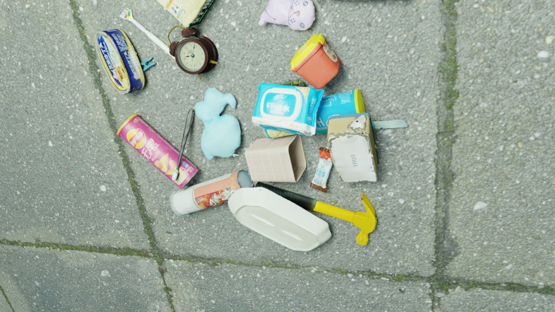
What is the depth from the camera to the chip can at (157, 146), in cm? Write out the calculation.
Opposite edges: (124, 121), (189, 180)
Physical span parallel to the image plane ≈ 22.0 cm
Span in pixels = sqrt((189 - 124)^2 + (180 - 121)^2) = 88 px
Focal length ≈ 400 px
Distance = focal length * physical span / span in pixels = 400 * 22.0 / 88 = 100.0 cm
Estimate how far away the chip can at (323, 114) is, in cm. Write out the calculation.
Opposite edges: (268, 138), (360, 90)
Physical span parallel to the image plane ≈ 21.7 cm
Span in pixels = sqrt((360 - 268)^2 + (138 - 90)^2) = 104 px
Distance = focal length * physical span / span in pixels = 400 * 21.7 / 104 = 83.5 cm
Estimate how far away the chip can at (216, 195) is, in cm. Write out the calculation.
Opposite edges: (170, 206), (251, 180)
Physical span parallel to the image plane ≈ 21.5 cm
Span in pixels = sqrt((251 - 170)^2 + (206 - 180)^2) = 85 px
Distance = focal length * physical span / span in pixels = 400 * 21.5 / 85 = 101.2 cm
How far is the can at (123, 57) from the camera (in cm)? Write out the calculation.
Opposite edges: (107, 30), (134, 91)
Physical span parallel to the image plane ≈ 15.3 cm
Span in pixels = sqrt((134 - 107)^2 + (91 - 30)^2) = 67 px
Distance = focal length * physical span / span in pixels = 400 * 15.3 / 67 = 91.3 cm
